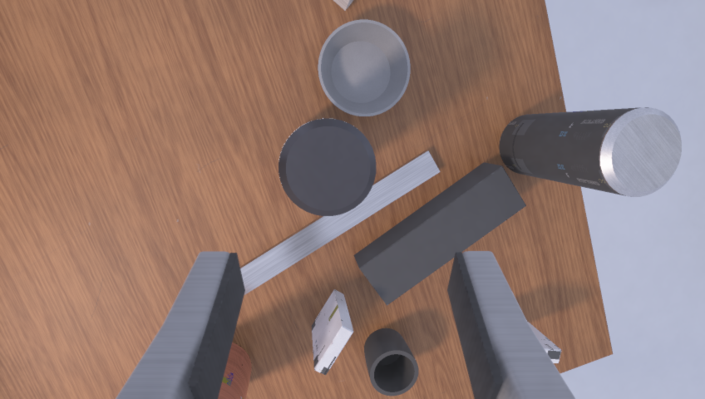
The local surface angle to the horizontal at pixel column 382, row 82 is 1 degree.
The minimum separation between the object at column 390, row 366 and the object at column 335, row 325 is 41 millimetres.
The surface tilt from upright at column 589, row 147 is 0 degrees.
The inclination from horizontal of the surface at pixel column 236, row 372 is 90 degrees.
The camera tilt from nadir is 12 degrees.
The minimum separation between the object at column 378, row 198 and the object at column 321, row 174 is 20 millimetres.
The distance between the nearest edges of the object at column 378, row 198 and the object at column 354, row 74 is 52 millimetres.
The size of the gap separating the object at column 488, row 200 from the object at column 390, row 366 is 37 millimetres.
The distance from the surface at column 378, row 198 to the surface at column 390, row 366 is 160 millimetres.
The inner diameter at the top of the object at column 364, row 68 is 68 millimetres.
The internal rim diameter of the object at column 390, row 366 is 35 millimetres.
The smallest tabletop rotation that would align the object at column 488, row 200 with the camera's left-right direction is 35 degrees.
